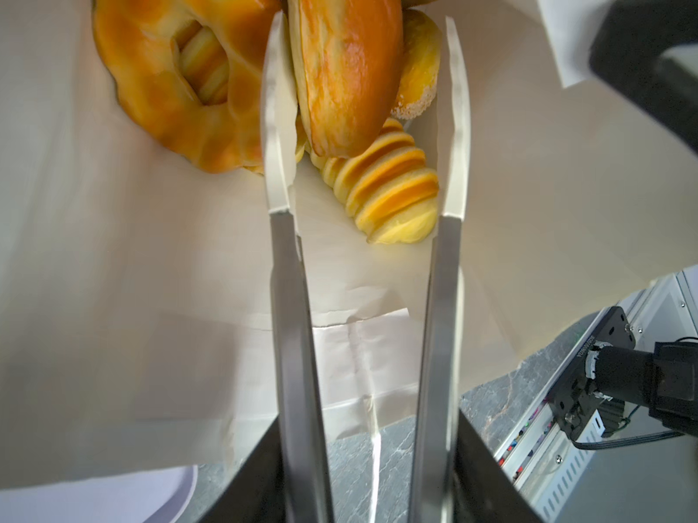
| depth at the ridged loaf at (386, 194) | 17.1 cm. |
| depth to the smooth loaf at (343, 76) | 11.0 cm. |
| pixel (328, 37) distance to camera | 10.3 cm. |
